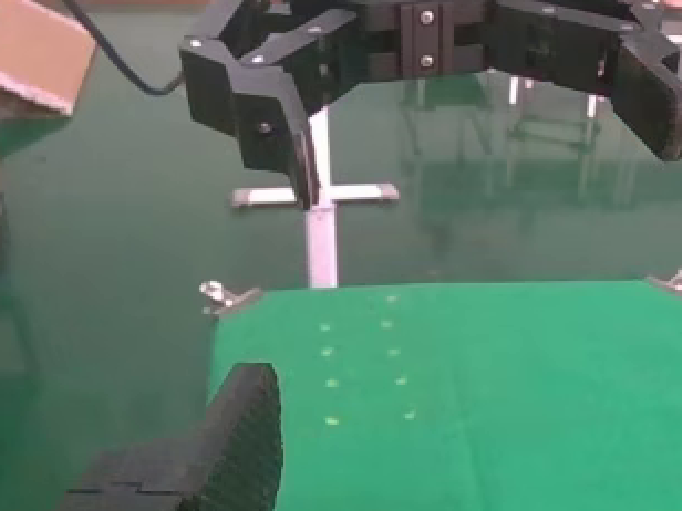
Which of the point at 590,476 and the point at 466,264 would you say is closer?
the point at 590,476

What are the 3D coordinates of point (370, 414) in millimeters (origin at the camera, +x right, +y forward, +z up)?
(32, 1010, -166)

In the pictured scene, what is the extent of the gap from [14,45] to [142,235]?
4.183 feet

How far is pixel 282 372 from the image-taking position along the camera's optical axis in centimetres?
110.2

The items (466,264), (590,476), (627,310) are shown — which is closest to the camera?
(590,476)

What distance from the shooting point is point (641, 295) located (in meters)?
1.152

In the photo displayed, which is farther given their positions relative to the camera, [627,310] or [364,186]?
[364,186]

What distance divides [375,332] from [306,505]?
293mm

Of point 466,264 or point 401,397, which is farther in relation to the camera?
point 466,264

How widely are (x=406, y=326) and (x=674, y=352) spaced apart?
0.316 m

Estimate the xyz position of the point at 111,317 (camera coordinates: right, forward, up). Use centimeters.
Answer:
(-51.9, 238.4, -15.0)

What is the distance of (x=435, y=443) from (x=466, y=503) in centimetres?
9.6

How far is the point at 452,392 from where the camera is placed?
1029mm

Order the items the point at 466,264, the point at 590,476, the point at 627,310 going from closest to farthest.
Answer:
the point at 590,476 → the point at 627,310 → the point at 466,264

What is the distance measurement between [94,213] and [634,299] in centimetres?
203.9

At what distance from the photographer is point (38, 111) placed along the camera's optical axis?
3.671m

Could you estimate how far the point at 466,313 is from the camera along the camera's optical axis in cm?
116.4

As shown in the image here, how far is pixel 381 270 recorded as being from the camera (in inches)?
111.61

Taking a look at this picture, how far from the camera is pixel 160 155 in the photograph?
127.95 inches

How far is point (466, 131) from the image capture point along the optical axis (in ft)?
12.179

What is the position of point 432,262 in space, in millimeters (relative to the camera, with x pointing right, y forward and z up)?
(273, 2840, -20)

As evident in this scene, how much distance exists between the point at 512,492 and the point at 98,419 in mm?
1327

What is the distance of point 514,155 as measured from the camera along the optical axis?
136.07 inches
